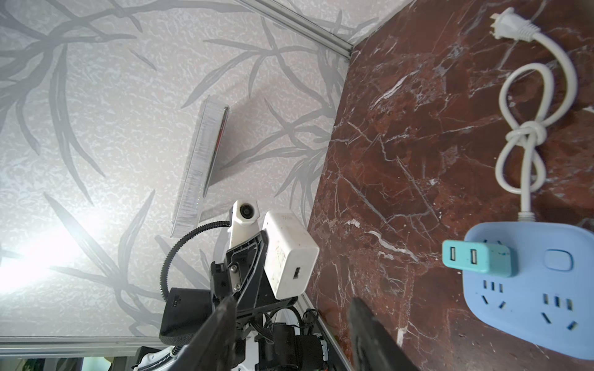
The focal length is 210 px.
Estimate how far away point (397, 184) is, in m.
0.387
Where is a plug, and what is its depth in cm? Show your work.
Position in the image: (477, 257)
Endpoints: (475, 271), (479, 242)
Span in pixels = √((479 − 475)² + (271 − 242)²) = 29 px
Physical span ≈ 2.5 cm
Distance = focal length × physical span / span in pixels = 210 × 2.5 / 29 = 18.1 cm
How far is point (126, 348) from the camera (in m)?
0.618
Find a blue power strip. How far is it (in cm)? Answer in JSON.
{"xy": [537, 304], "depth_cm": 18.3}
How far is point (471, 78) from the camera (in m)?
0.305
